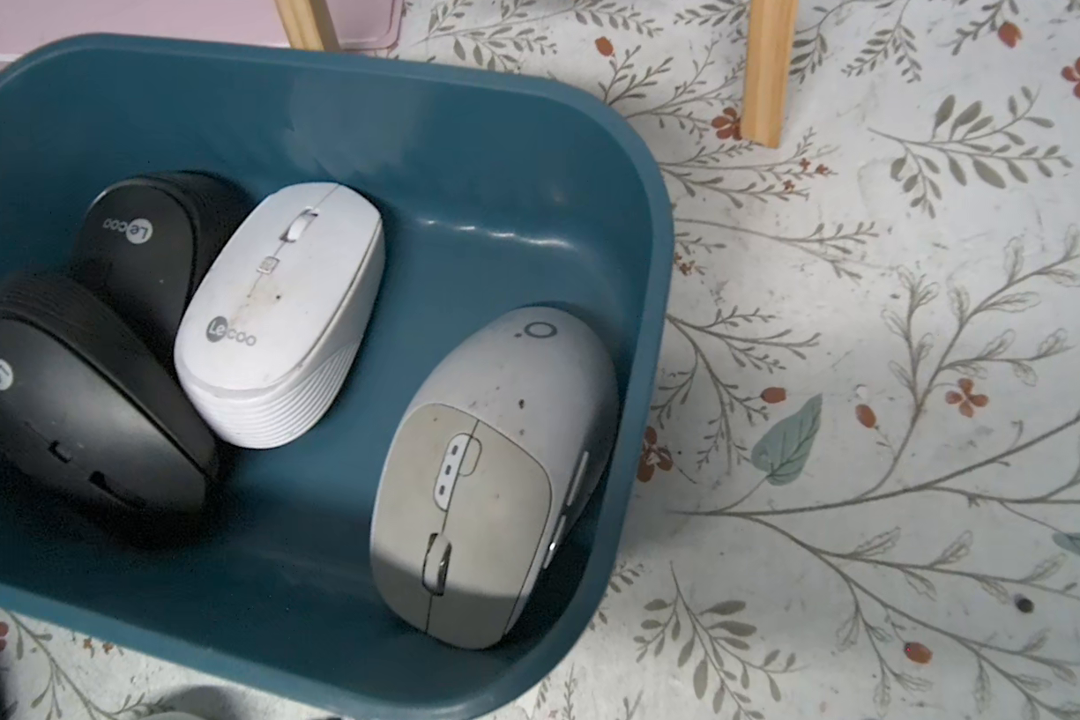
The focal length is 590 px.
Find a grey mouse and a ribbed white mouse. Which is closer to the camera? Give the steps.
Grey mouse: pixel (483, 485), depth ≈ 17.1 cm
Ribbed white mouse: pixel (280, 308), depth ≈ 20.5 cm
Depths: 17.1 < 20.5
Answer: grey mouse
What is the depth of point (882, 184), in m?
0.221
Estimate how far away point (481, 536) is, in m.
0.171
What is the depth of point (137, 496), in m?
0.193
